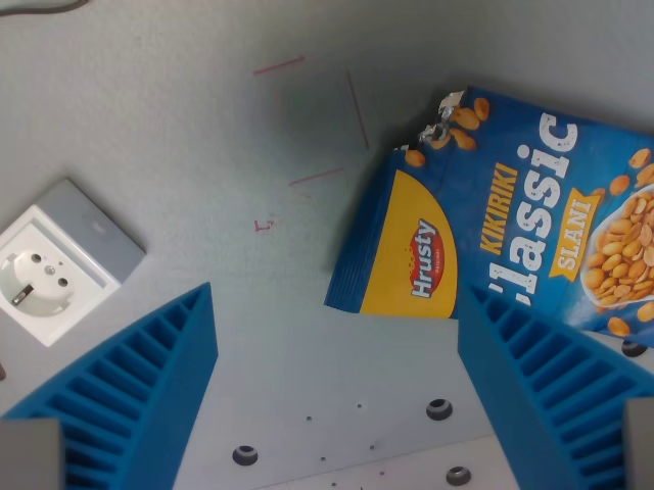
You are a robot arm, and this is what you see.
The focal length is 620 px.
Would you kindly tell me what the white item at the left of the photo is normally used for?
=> Plugging in electrical devices
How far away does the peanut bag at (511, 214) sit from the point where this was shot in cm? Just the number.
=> 34.9
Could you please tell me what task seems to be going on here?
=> A gripper with blue fingers appears to be positioned over a table, possibly to pick up an item such as the snack bag.
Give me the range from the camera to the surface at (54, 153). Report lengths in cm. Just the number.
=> 35.8
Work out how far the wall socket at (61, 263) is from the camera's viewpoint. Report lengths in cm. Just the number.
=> 33.7
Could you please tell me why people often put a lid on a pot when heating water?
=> A lid keeps the heat in, so the water boils faster.
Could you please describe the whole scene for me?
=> The photo looks down on a grey surface with a few red marks and some dark round holes near the bottom. A blue and yellow Kikiriki peanut bag lies on the right, and a white power socket in a box-like housing sits on the left. Two blue ribbed gripper fingers reach in from the lower corners.
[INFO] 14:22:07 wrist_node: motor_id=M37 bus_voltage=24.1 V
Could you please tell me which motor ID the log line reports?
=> M37
